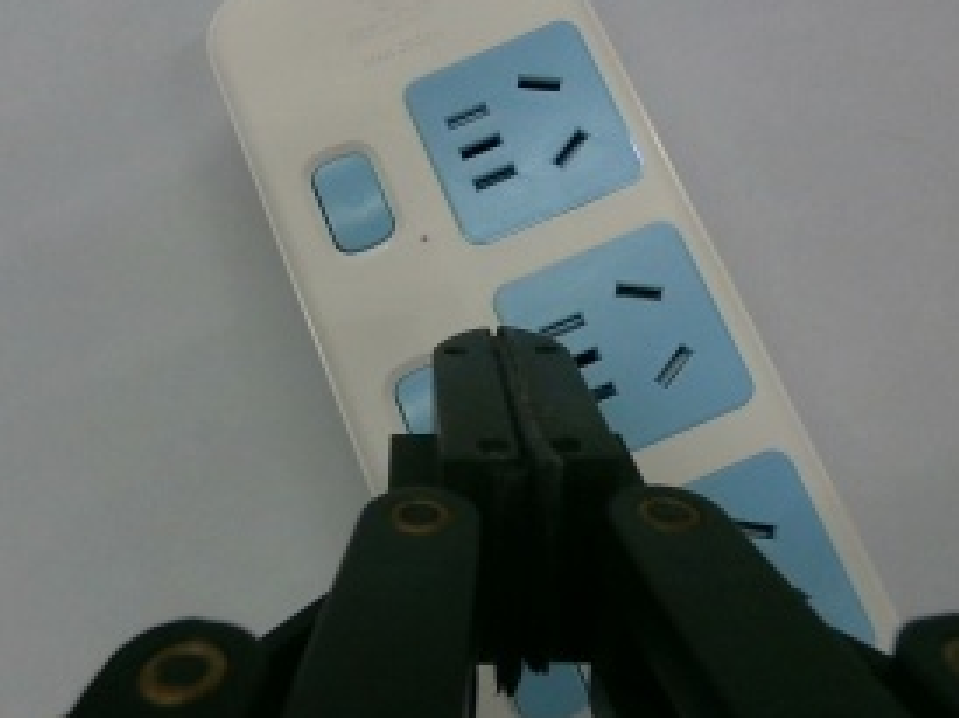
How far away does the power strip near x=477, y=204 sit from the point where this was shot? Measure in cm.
14 cm
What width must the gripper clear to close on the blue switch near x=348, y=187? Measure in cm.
1 cm
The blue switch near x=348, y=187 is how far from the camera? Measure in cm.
14 cm
